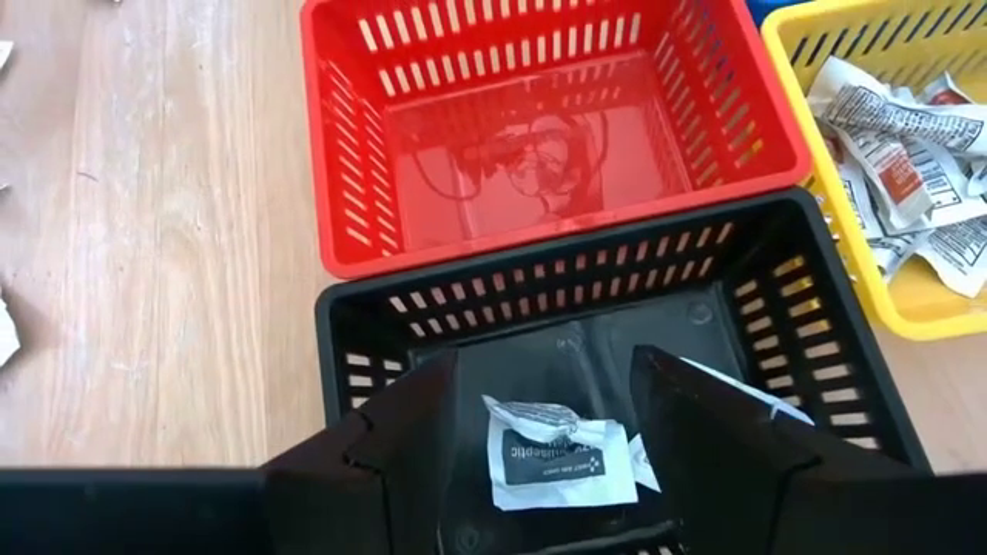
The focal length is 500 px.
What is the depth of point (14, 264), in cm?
22.8
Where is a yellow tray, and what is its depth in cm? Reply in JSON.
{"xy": [864, 264], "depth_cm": 13.9}
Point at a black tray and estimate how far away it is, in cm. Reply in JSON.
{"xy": [386, 333], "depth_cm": 17.8}
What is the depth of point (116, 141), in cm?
24.3
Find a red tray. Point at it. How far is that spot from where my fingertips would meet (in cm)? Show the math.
Where the fingertips would meet: pixel (543, 366), depth ~ 10.9 cm
Red tray: pixel (347, 139), depth ~ 18.5 cm
Ahead = object depth - fingertip depth = 18.5 - 10.9 = 7.6 cm
Right of the fingertips ~ -6.5 cm
Down from the fingertips ~ -7.1 cm
Total distance = sqrt(ahead**2 + right**2 + down**2) = sqrt(7.6**2 + (-6.5)**2 + (-7.1)**2) = 12.3 cm
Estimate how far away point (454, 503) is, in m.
0.180
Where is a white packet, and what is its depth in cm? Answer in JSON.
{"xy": [559, 454], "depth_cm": 17.1}
